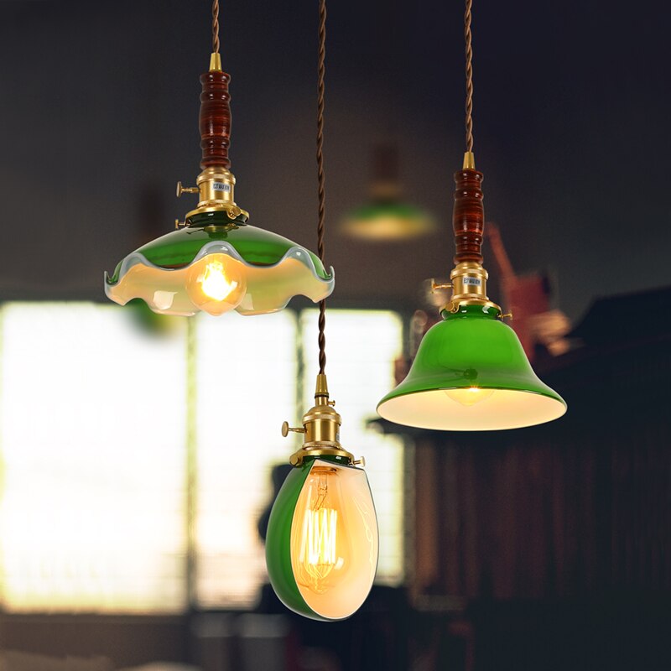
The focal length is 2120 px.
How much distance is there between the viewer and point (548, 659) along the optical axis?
7.99 metres

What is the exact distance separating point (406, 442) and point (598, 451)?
74 centimetres

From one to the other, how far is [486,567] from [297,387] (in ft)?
3.31

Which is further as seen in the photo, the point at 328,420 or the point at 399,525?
the point at 399,525

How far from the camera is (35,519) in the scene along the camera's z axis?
26.7ft

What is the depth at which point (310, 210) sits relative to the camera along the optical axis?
337 inches

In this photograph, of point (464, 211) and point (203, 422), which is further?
point (203, 422)

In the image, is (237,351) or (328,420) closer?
(328,420)

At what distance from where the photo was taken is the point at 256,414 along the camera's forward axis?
8219 mm

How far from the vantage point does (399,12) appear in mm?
8768

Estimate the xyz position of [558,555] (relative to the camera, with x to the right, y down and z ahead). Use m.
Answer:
(0.85, 0.84, 8.10)

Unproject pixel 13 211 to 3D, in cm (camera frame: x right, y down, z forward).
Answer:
(-130, -50, 860)

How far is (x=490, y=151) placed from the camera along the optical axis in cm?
863

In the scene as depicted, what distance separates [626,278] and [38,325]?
7.68 feet

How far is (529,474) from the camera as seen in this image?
8.18 metres

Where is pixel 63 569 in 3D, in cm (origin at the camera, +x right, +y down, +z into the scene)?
(-104, 89, 807)

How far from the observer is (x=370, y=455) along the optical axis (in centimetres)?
820

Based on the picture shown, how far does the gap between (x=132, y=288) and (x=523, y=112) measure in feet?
15.6

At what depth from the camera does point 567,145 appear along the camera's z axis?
28.3ft

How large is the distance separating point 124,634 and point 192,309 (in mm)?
3926

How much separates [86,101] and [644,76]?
2.30m
